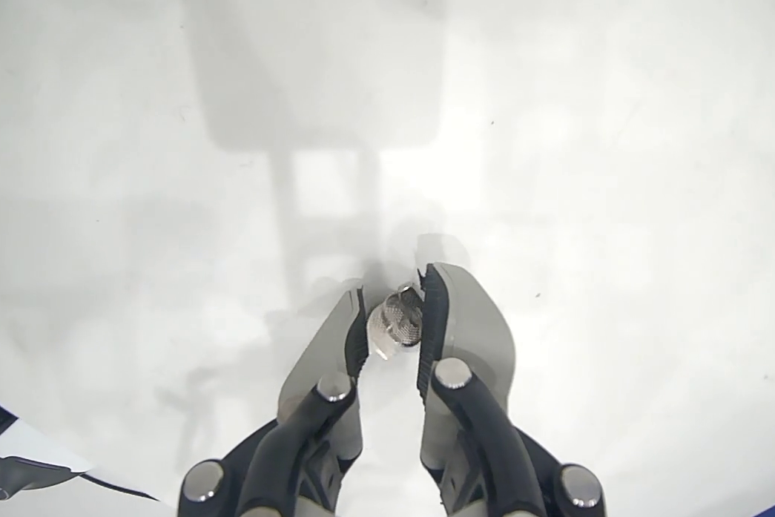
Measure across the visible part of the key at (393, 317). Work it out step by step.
Real span ≈ 1.9 cm
Edges: (385, 299), (408, 347)
Span in the image = √((408 - 385)² + (347 - 299)²) = 53 px
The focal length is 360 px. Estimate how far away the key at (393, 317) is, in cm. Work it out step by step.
Depth = focal length × real span / span in the image = 360 × 1.9 / 53 = 12.9 cm
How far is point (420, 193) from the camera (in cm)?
11.8
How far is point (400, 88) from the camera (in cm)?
10.3
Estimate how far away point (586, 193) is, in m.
0.12
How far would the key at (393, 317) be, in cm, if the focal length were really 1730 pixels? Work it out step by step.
Depth = focal length × real span / span in the image = 1730 × 1.9 / 53 = 62.0 cm
